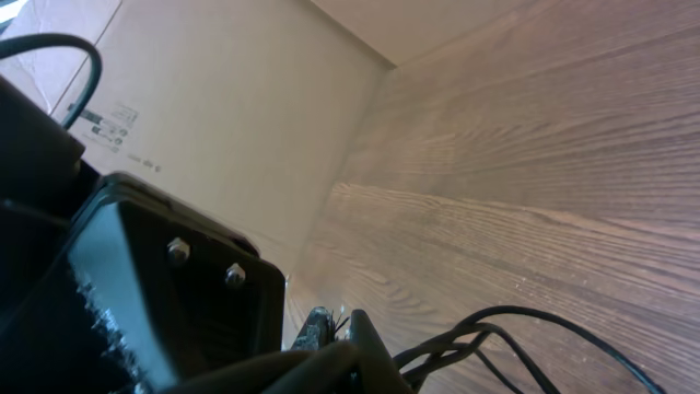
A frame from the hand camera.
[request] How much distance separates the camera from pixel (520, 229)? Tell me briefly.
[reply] It's 16.7 inches away.
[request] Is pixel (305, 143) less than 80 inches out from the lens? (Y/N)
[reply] Y
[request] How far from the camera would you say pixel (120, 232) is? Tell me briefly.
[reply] Roughly 3.5 inches.
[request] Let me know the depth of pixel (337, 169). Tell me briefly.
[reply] Roughly 41.8 inches.
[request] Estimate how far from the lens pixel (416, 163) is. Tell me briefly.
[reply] Somewhere near 27.5 inches.
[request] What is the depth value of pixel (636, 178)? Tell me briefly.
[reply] 13.3 inches from the camera.
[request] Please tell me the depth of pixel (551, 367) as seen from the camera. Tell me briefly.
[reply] Estimated at 12.9 inches.
